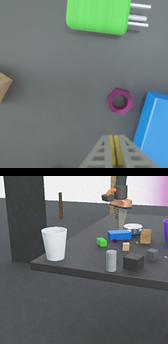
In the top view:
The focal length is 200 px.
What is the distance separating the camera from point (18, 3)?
0.171m

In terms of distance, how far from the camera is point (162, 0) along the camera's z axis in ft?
0.518

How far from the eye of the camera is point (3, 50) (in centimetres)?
17.9

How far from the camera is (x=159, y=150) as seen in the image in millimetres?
146

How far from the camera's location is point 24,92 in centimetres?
18.2

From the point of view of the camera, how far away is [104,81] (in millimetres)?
173

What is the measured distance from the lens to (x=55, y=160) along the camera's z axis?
0.189 metres

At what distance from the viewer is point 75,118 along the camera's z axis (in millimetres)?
181
